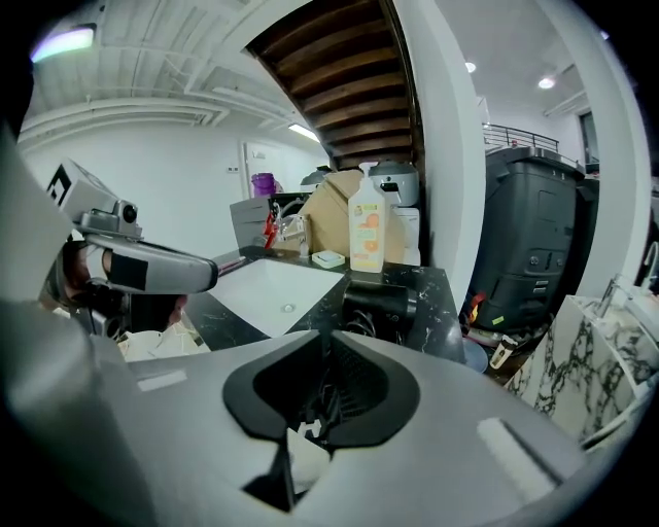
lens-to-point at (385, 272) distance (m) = 0.4
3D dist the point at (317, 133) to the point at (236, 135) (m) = 1.4
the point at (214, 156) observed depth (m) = 1.8
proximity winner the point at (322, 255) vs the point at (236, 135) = point at (322, 255)
